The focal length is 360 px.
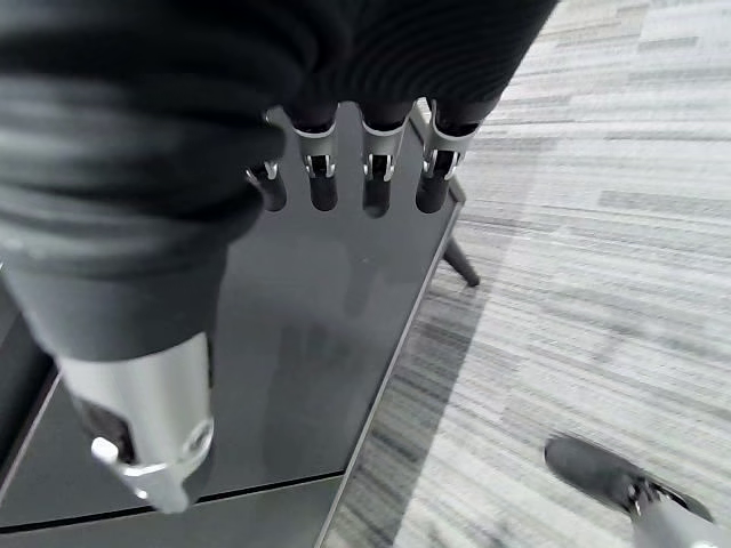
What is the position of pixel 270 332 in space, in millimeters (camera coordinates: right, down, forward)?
(-67, 35, 305)

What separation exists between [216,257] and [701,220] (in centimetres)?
71.7

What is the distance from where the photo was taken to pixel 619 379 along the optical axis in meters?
0.51

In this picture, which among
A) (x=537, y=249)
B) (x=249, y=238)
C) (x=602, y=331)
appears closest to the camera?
(x=249, y=238)

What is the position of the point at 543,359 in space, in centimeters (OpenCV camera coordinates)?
(30.7, 10.7, 57.1)

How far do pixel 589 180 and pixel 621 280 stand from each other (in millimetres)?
197

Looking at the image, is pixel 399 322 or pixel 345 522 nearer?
pixel 399 322

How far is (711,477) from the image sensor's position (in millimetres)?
425

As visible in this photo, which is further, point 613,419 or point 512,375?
point 512,375

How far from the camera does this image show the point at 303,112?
112 millimetres

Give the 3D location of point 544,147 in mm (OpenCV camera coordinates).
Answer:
(384, -282, 711)

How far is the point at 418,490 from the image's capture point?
1.983 feet

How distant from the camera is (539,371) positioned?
568 millimetres

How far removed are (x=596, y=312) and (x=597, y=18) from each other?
646mm

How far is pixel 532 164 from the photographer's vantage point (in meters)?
0.71

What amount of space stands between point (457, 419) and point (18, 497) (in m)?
0.56

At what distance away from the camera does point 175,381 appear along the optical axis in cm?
6.7

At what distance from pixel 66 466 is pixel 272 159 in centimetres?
24.5

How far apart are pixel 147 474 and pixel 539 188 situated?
76.6 centimetres

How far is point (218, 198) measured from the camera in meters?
0.06

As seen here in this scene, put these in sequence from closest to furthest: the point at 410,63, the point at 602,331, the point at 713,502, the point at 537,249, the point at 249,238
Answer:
the point at 410,63 → the point at 249,238 → the point at 713,502 → the point at 602,331 → the point at 537,249

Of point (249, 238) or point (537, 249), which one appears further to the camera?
point (537, 249)

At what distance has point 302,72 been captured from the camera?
0.214 ft
